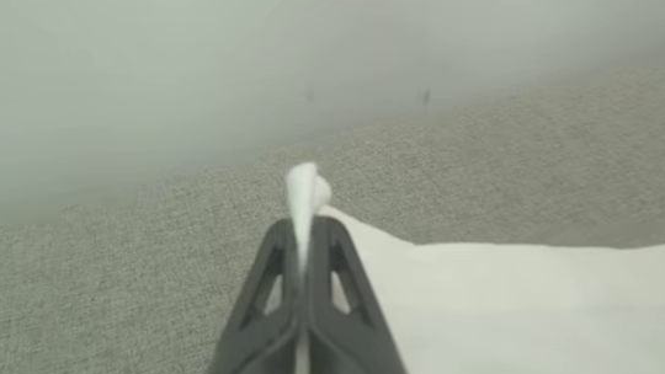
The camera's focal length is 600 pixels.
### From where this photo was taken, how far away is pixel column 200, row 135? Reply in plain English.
Pixel column 200, row 135 sits 15.1 inches from the camera.

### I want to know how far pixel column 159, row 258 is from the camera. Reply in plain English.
The camera sees pixel column 159, row 258 at a depth of 8.4 inches.

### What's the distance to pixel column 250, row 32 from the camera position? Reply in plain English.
The camera sees pixel column 250, row 32 at a depth of 14.1 inches.

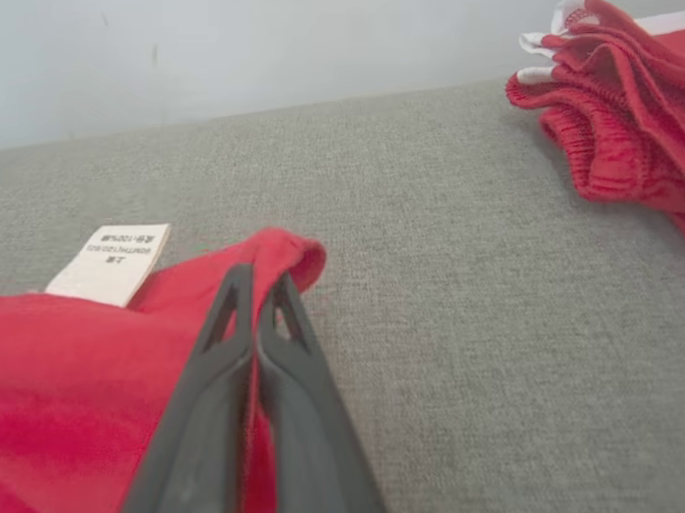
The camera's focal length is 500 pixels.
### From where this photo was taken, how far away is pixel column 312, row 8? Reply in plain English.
Pixel column 312, row 8 sits 16.1 inches from the camera.

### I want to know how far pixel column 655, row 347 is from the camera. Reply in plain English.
The camera sees pixel column 655, row 347 at a depth of 6.1 inches.

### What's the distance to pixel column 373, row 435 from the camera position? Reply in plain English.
The camera sees pixel column 373, row 435 at a depth of 5.4 inches.

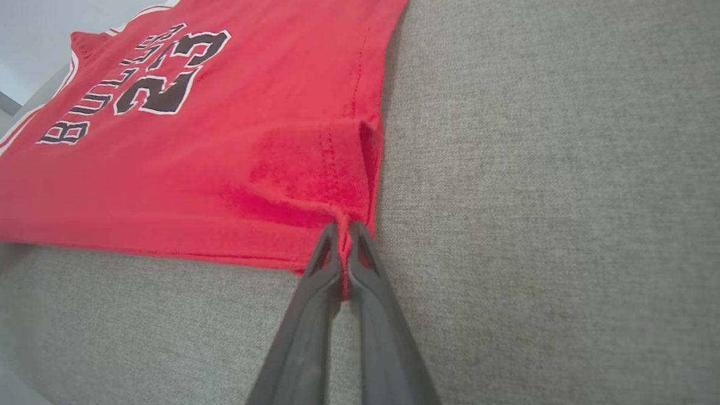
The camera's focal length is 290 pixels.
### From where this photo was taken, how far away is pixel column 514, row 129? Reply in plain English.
Pixel column 514, row 129 sits 4.6 inches from the camera.

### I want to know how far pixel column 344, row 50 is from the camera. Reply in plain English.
The camera sees pixel column 344, row 50 at a depth of 6.6 inches.

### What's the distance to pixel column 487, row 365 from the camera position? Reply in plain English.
The camera sees pixel column 487, row 365 at a depth of 3.3 inches.

